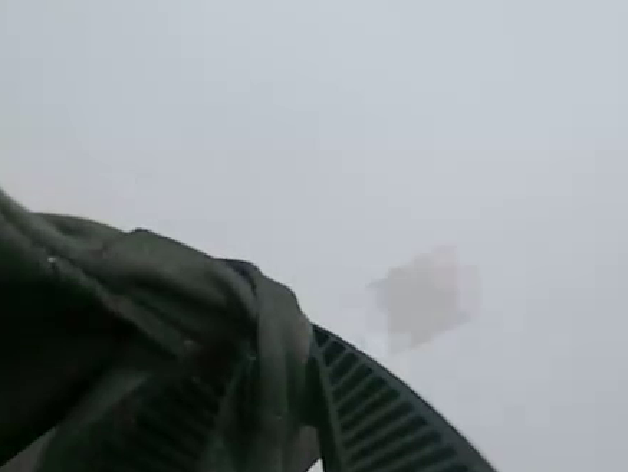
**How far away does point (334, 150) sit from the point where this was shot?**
Depth: 48cm.

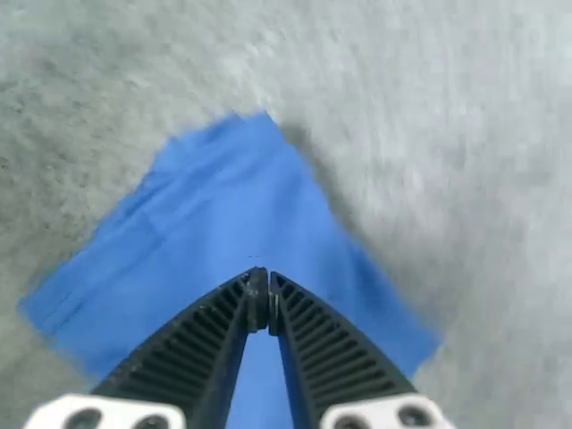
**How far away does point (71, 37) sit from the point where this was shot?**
Depth: 20cm.

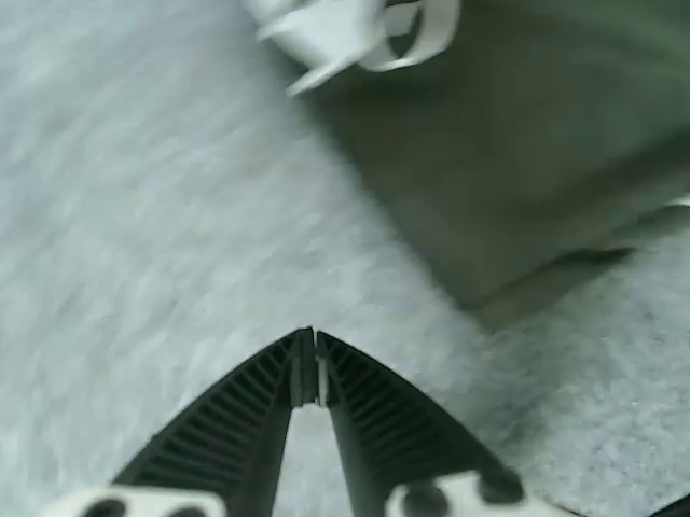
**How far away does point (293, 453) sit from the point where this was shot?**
Depth: 23cm.

